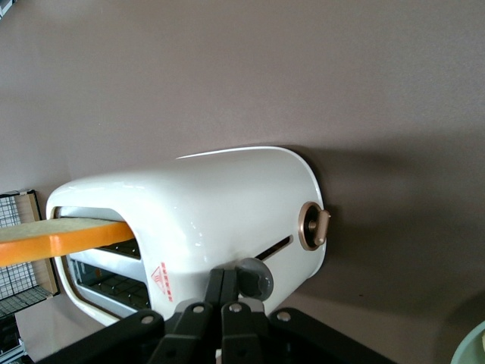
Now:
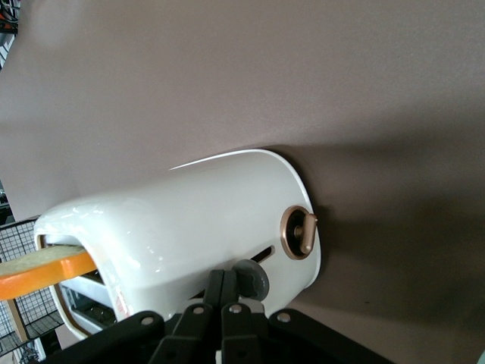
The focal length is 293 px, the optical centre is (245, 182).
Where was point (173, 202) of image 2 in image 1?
[213, 186]
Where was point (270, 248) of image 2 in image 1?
[289, 237]
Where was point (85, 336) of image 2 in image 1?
[94, 310]
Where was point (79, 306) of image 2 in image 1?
[84, 281]
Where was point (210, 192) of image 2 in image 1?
[243, 180]
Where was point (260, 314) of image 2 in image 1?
on the gripper
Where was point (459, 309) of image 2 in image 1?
[444, 304]
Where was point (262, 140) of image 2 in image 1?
[280, 139]
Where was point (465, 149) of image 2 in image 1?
[467, 167]
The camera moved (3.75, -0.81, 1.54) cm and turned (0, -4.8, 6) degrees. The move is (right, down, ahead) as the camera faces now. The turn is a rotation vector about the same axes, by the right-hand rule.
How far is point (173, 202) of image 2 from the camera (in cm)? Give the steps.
Match in image 1: (213, 186)
Lens distortion: small
Corrected for the turn = (213, 186) rotated by (0, 4.8, -6) degrees = (238, 188)
Shift in x = 238 - 173 = 65 px
Pixels from centre = 238 - 245 = -7 px
Depth = (focal length * move right - pixels from centre * move ahead) / shift = (293 * 3.75 - (-7) * 1.54) / 65 = (1098.75 - (-10.78)) / 65 = 1109.53 / 65 = 17.1 cm
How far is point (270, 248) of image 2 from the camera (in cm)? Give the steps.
Match in image 1: (289, 237)
Lens distortion: small
Corrected for the turn = (289, 237) rotated by (0, 4.8, -6) degrees = (320, 232)
Shift in x = 320 - 270 = 50 px
Pixels from centre = 320 - 245 = 75 px
Depth = (focal length * move right - pixels from centre * move ahead) / shift = (293 * 3.75 - 75 * 1.54) / 50 = (1098.75 - 115.5) / 50 = 983.25 / 50 = 19.7 cm
